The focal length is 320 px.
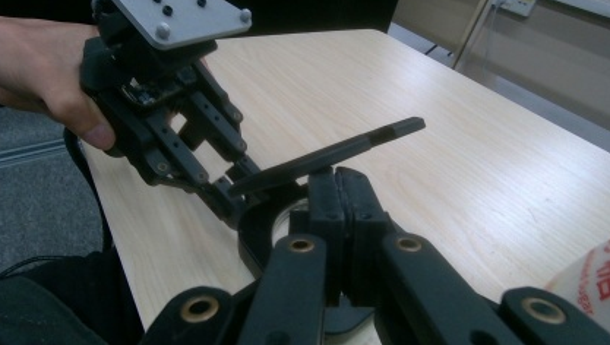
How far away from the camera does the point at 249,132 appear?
343 millimetres

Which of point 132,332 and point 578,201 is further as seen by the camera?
point 578,201

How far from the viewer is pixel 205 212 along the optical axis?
25.6 cm

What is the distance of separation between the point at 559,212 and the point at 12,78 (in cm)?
45.8

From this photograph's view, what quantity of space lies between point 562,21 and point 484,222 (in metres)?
1.46

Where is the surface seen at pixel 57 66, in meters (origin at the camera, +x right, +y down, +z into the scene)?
(-0.123, -0.053, 0.157)

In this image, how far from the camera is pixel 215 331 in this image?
0.05m

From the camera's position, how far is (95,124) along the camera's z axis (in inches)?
6.24

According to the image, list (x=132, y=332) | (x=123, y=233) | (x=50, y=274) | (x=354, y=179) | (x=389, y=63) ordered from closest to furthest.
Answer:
(x=354, y=179), (x=123, y=233), (x=132, y=332), (x=50, y=274), (x=389, y=63)

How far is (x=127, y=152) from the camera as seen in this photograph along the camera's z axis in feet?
0.56

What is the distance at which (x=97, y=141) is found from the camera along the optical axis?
0.531 ft

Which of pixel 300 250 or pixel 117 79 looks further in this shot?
pixel 117 79

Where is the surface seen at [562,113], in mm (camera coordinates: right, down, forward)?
(1122, -258, 1371)

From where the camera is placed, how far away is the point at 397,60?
0.57 meters

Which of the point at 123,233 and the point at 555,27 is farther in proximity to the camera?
the point at 555,27

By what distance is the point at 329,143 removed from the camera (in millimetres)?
352

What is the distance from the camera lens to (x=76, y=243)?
35.19 inches

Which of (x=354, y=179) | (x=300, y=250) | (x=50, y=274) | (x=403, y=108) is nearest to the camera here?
(x=300, y=250)

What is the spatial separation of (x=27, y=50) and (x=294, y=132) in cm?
23.7

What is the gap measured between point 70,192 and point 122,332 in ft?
3.22

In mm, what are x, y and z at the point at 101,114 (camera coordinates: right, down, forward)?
(-103, -29, 161)

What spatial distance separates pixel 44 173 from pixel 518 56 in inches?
76.67

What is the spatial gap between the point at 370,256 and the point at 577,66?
169.3 centimetres
